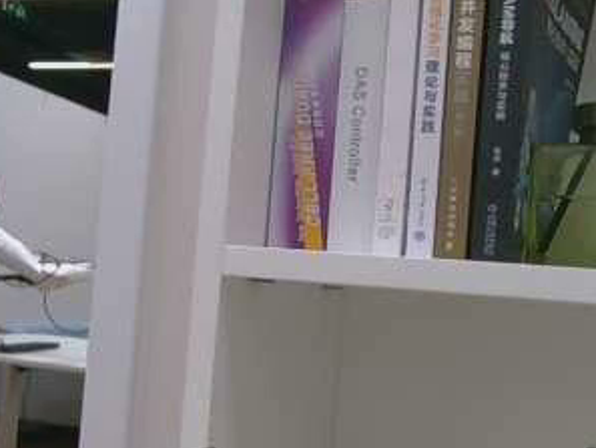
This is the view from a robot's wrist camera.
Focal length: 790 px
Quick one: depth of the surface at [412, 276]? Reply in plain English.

The depth is 43.0 centimeters.

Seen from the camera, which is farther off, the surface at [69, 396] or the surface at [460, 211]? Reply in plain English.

The surface at [69, 396] is the farther one.

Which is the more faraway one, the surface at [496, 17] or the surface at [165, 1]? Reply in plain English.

The surface at [165, 1] lies farther out.

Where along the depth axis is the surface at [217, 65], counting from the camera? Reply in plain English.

Around 48.8 centimeters.

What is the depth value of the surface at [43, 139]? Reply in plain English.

The camera is 483.8 centimeters from the surface at [43, 139].

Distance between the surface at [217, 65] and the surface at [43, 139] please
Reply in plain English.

460.2 centimeters

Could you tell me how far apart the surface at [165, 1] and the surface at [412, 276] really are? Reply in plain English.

I get 47.8 centimeters.

